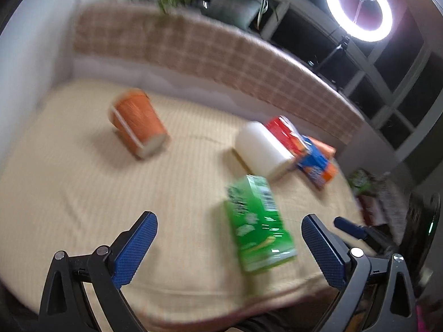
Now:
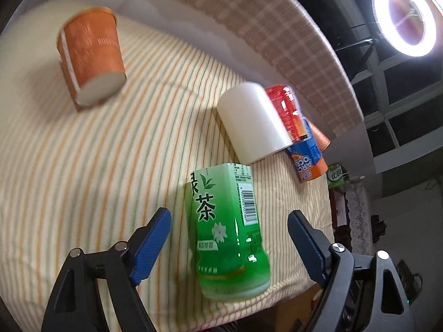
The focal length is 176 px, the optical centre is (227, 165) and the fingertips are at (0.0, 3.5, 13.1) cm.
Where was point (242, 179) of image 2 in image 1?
[260, 184]
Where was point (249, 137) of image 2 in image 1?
[260, 160]
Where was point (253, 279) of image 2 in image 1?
[277, 245]
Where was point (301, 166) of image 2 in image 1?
[314, 175]
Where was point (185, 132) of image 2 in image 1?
[216, 168]
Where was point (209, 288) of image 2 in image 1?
[249, 261]
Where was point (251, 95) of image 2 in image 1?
[254, 130]
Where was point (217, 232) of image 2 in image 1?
[248, 218]
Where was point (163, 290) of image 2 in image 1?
[216, 273]
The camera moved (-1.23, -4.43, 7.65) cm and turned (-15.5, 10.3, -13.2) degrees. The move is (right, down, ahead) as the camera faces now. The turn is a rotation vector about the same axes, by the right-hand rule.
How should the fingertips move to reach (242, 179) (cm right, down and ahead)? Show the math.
Match in image 1: (260, 184)
Lens distortion: small
Corrected for the turn = (260, 184) rotated by (15.5, -10.3, 13.2) degrees = (228, 140)
Shift in y = 140 - 179 = -39 px
Pixels from centre = 140 - 165 = -25 px
Depth = (focal length * move down - pixels from centre * move ahead) / shift = (176 * (-4.43) - (-25) * 7.65) / (-39) = (-779.68 - (-191.25)) / (-39) = -588.43 / (-39) = 15.1 cm
Right of the camera = (x - centre x) * depth / focal length = (242 - 227) * 15.1 / 176 = 1.3 cm
Down from the camera = (y - centre y) * depth / focal length = (179 - 165) * 15.1 / 176 = 1.2 cm
From the fingertips = (right, down, depth) - fingertips = (1.3, 1.2, 15.1) - (0.0, 3.5, 13.1) = (1.3, -2.3, 2.0) cm
Would the fingertips close on that exact spot? no
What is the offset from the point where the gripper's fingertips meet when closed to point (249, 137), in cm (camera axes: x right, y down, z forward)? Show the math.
Match in image 1: (260, 160)
Lens distortion: small
Corrected for the turn = (260, 160) rotated by (15.5, -10.3, 13.2) degrees = (235, 116)
Shift in y = 116 - 137 = -21 px
Pixels from centre = 116 - 165 = -49 px
Depth = (focal length * move down - pixels from centre * move ahead) / shift = (176 * (-4.43) - (-49) * 7.65) / (-21) = (-779.68 - (-374.85)) / (-21) = -404.83 / (-21) = 19.3 cm
Right of the camera = (x - centre x) * depth / focal length = (249 - 227) * 19.3 / 176 = 2.4 cm
Down from the camera = (y - centre y) * depth / focal length = (137 - 165) * 19.3 / 176 = -3.1 cm
From the fingertips = (right, down, depth) - fingertips = (2.4, -3.1, 19.3) - (0.0, 3.5, 13.1) = (2.4, -6.6, 6.2) cm
Would the fingertips close on that exact spot? no
